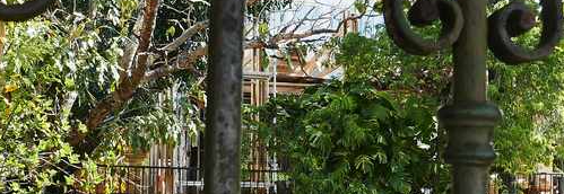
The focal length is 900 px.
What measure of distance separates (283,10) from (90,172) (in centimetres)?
714

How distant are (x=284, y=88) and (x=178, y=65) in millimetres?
6788

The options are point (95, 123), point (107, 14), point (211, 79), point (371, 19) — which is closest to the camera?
point (211, 79)

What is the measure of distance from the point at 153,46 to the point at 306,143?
249cm

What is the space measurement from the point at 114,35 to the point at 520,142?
19.0 feet

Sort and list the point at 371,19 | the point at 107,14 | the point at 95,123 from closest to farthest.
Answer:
the point at 95,123, the point at 107,14, the point at 371,19

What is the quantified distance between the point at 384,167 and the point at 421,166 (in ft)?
1.84

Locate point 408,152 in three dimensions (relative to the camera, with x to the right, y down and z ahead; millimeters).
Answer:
(1764, 779, 12433)

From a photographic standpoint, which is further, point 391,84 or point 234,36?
point 391,84

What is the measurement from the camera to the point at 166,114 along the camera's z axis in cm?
1122

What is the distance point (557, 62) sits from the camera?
11741 mm

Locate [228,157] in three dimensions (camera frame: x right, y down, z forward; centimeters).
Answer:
(-6, 7, 104)

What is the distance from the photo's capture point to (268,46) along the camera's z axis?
10144 mm

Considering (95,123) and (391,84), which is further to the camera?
(391,84)

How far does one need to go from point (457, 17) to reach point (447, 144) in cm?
18

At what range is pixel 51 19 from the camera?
25.6 ft

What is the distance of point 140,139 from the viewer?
10673 millimetres

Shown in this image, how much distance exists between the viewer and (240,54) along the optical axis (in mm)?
1057

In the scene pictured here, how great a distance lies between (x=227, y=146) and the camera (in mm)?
1047

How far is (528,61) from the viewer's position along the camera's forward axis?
125cm

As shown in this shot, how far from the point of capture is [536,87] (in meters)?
12.2

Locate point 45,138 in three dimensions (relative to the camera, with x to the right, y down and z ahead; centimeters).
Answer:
(-159, 28, 618)

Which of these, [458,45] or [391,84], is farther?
[391,84]
